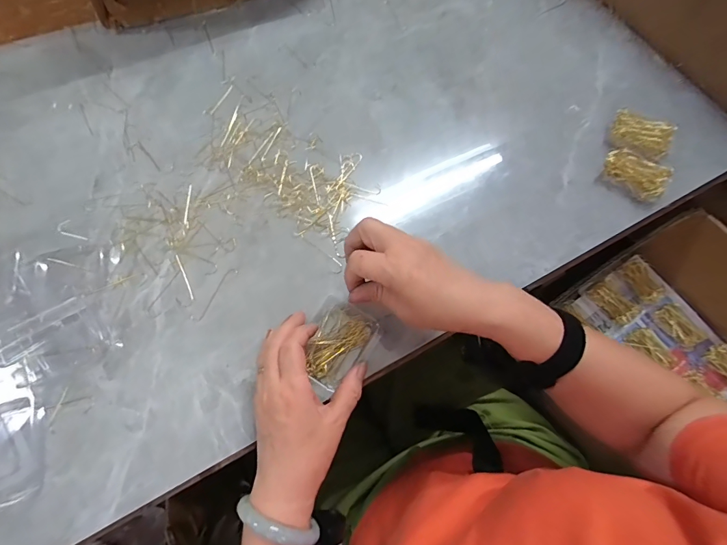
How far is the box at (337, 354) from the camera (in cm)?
36.2
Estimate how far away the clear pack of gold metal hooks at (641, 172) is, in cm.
45.8
